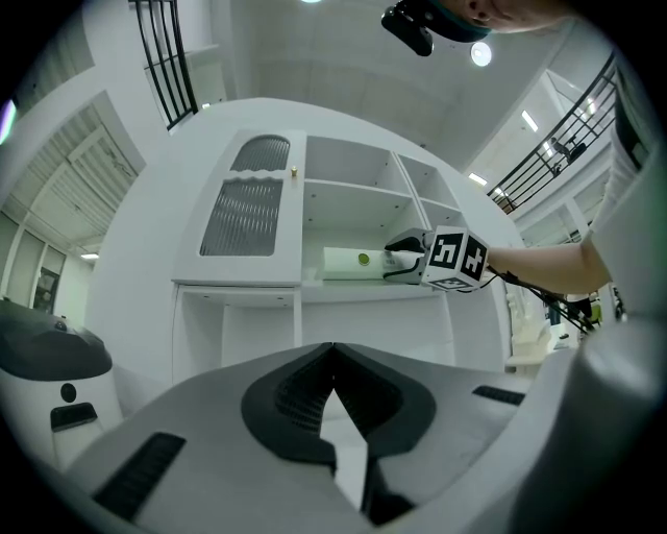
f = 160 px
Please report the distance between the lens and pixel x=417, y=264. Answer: ~28.2 centimetres
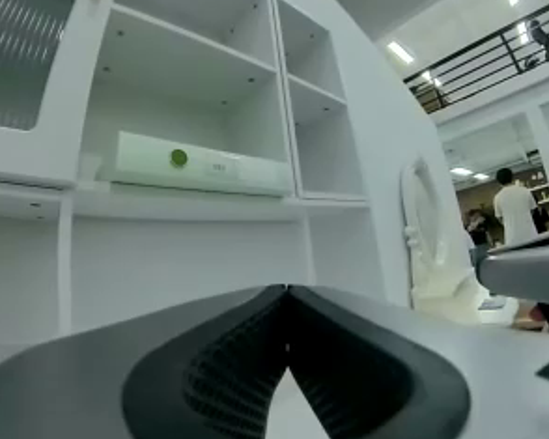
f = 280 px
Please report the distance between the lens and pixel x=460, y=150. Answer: ~514.6 centimetres
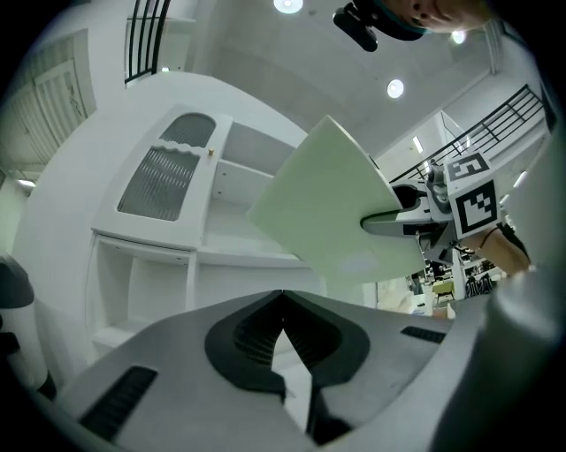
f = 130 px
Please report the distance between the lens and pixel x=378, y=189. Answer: ~15.1 centimetres
